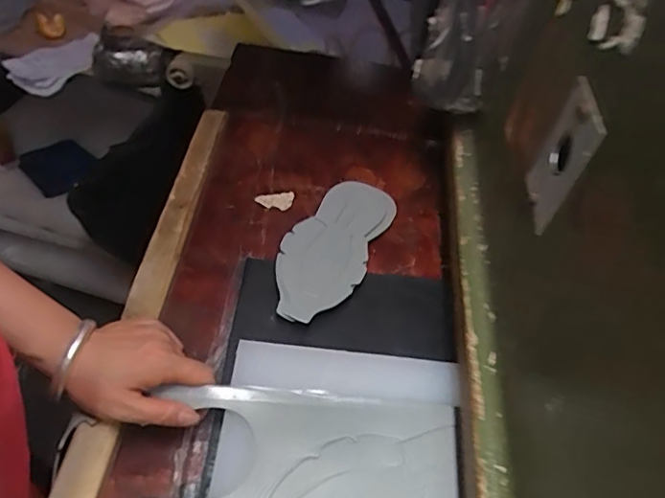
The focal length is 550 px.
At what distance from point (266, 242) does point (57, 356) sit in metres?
0.24

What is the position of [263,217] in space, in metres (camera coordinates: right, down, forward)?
(-0.077, -0.035, 0.615)

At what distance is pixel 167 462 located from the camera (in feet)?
1.42

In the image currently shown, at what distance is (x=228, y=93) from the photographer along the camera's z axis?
30.07 inches

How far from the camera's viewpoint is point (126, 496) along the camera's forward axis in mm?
418

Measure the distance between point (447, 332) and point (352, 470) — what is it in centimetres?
17.9

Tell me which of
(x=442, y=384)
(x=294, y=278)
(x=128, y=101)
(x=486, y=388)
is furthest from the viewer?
(x=128, y=101)

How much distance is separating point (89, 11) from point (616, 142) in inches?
46.56

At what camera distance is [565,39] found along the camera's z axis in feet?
1.30

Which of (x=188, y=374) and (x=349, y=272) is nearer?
(x=188, y=374)

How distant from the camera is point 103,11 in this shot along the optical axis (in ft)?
3.78

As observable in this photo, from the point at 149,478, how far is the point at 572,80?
1.389 ft

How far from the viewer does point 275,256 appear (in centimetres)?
57.1

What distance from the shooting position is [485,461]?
1.224ft

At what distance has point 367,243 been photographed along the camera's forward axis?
594 millimetres

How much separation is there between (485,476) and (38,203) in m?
1.31

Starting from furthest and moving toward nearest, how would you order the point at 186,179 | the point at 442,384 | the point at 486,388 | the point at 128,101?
the point at 128,101
the point at 186,179
the point at 442,384
the point at 486,388

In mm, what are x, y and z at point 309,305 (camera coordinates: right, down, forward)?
(-22, 54, 522)

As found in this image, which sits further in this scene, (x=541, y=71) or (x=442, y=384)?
(x=442, y=384)

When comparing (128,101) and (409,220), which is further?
(128,101)

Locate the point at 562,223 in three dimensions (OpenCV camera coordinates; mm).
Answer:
(150, -16, 357)

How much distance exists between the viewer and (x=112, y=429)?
16.73 inches

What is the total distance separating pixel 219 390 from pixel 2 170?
1206mm
